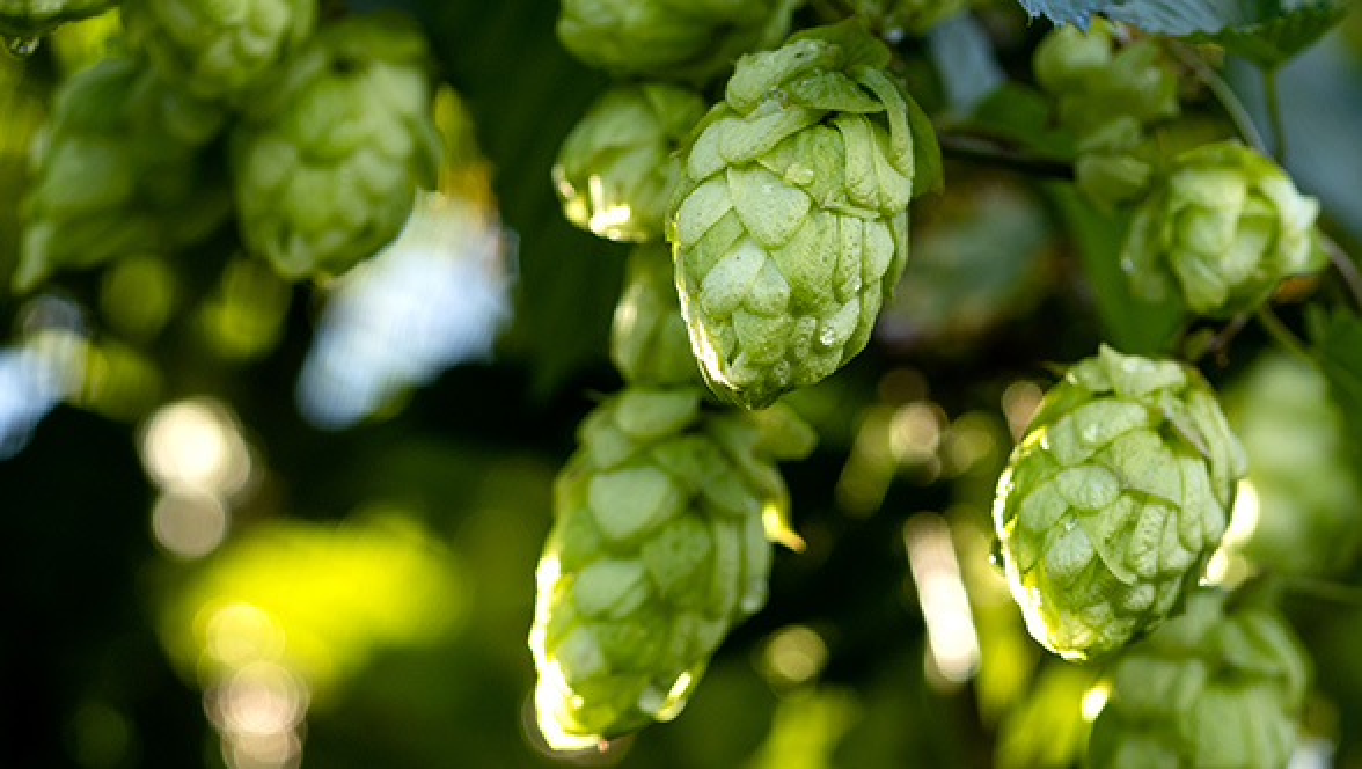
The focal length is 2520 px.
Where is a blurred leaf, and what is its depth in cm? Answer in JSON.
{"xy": [1112, 279], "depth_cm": 33.2}
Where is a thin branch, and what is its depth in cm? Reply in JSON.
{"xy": [1001, 156], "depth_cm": 28.8}
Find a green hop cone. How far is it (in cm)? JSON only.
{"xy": [797, 214], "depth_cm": 23.4}
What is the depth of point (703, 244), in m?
0.234
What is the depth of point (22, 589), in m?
0.430
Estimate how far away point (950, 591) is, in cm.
41.5
